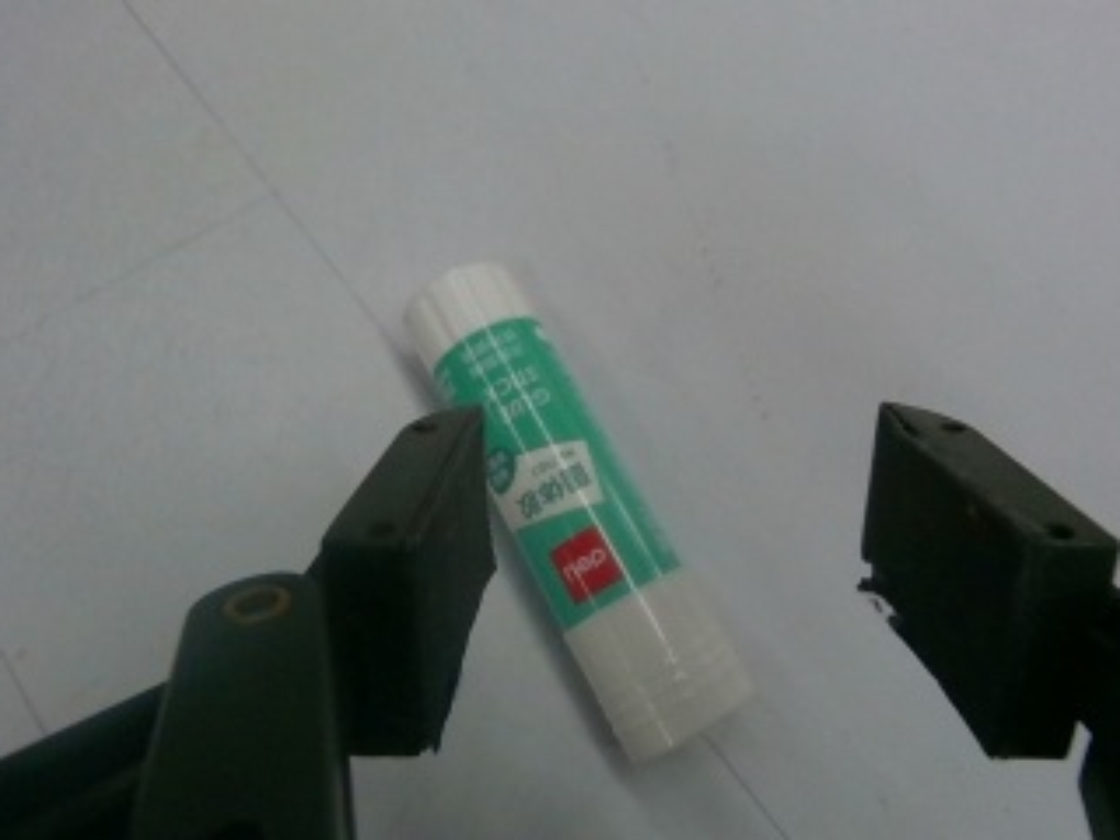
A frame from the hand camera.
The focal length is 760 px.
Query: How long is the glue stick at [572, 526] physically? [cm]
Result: about 9.6 cm
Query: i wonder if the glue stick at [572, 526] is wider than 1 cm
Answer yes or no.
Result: yes
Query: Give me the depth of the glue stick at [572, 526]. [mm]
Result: about 137 mm
